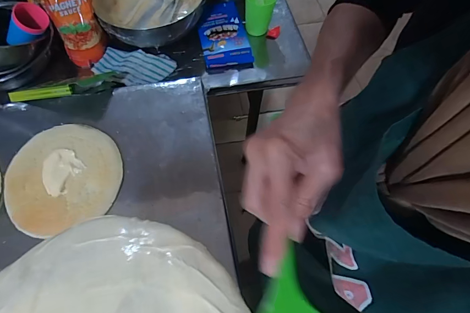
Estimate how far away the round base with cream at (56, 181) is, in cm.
55.9
